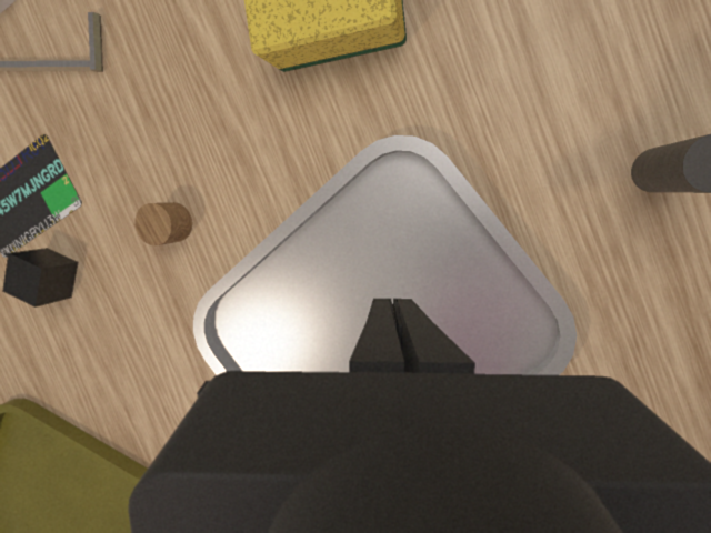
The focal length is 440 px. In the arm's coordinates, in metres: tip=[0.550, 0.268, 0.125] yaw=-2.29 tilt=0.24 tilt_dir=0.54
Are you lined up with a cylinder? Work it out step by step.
Cylinder: pixel (676, 168)
Spot straight below the gripper: (419, 269)
Gap right in the picture ≈ 0.100 m
Gap up in the picture ≈ 0.051 m
Picture right, in the arm's axes = (cos(yaw), sin(yaw)) = (cos(-2.29), sin(-2.29)) = (-0.659, -0.752)
Picture up, in the arm's axes = (-sin(yaw), cos(yaw)) = (0.752, -0.659)
Move = gap right × picture right + gap up × picture up = 0.100 × (-0.659, -0.752) + 0.051 × (0.752, -0.659) = (-0.028, -0.109) m
Target = tip + move = (0.550, 0.268) + (-0.028, -0.109) = (0.522, 0.159) m
Distance to move = √((-0.028)² + (-0.109)²) = 0.113 m
Lined up (within 0.02 m)? 0.113 ≥ 0.02, so no
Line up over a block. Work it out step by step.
Block: pixel (39, 277)
Spot straight below the gripper: (419, 269)
Gap right in the picture ≈ -0.239 m
Gap up in the picture ≈ -0.013 m
Picture right, in the arm's axes = (cos(yaw), sin(yaw)) = (cos(-2.29), sin(-2.29)) = (-0.659, -0.752)
Picture up, in the arm's axes = (-sin(yaw), cos(yaw)) = (0.752, -0.659)
Move = gap right × picture right + gap up × picture up = -0.239 × (-0.659, -0.752) + (-0.013) × (0.752, -0.659) = (0.148, 0.188) m
Target = tip + move = (0.550, 0.268) + (0.148, 0.188) = (0.698, 0.456) m
Distance to move = √(0.148² + 0.188²) = 0.239 m
Lined up before moving (within 0.02 m)? 0.239 ≥ 0.02, so no
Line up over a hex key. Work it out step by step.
Hex key: pixel (66, 63)
Spot straight below the gripper: (419, 269)
Gap right in the picture ≈ -0.224 m
Gap up in the picture ≈ 0.120 m
Picture right, in the arm's axes = (cos(yaw), sin(yaw)) = (cos(-2.29), sin(-2.29)) = (-0.659, -0.752)
Picture up, in the arm's axes = (-sin(yaw), cos(yaw)) = (0.752, -0.659)
Move = gap right × picture right + gap up × picture up = -0.224 × (-0.659, -0.752) + 0.120 × (0.752, -0.659) = (0.238, 0.089) m
Target = tip + move = (0.550, 0.268) + (0.238, 0.089) = (0.788, 0.357) m
Distance to move = √(0.238² + 0.089²) = 0.254 m
Lined up before moving (within 0.02 m)? 0.254 ≥ 0.02, so no
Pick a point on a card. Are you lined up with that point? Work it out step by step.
Card: pixel (33, 194)
Spot straight below the gripper: (419, 269)
Gap right in the picture ≈ -0.268 m
Gap up in the picture ≈ 0.039 m
Picture right, in the arm's axes = (cos(yaw), sin(yaw)) = (cos(-2.29), sin(-2.29)) = (-0.659, -0.752)
Picture up, in the arm's axes = (-sin(yaw), cos(yaw)) = (0.752, -0.659)
Move = gap right × picture right + gap up × picture up = -0.268 × (-0.659, -0.752) + 0.039 × (0.752, -0.659) = (0.206, 0.176) m
Target = tip + move = (0.550, 0.268) + (0.206, 0.176) = (0.756, 0.444) m
Distance to move = √(0.206² + 0.176²) = 0.271 m
Lined up (within 0.02 m)? 0.271 ≥ 0.02, so no
